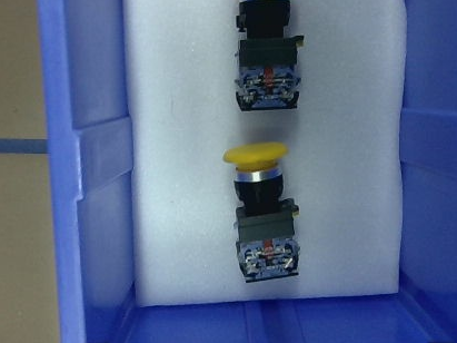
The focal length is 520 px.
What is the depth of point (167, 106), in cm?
29.2
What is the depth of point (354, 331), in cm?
27.8
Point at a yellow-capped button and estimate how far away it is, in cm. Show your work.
Pixel: (257, 156)
Endpoints: (227, 161), (287, 152)
Span in the image = √((287 - 227)² + (161 - 152)²) = 61 px
True span ≈ 3.2 cm
Depth = focal length · true span / span in the image = 520 · 3.2 / 61 = 27.3 cm
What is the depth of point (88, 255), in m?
0.227
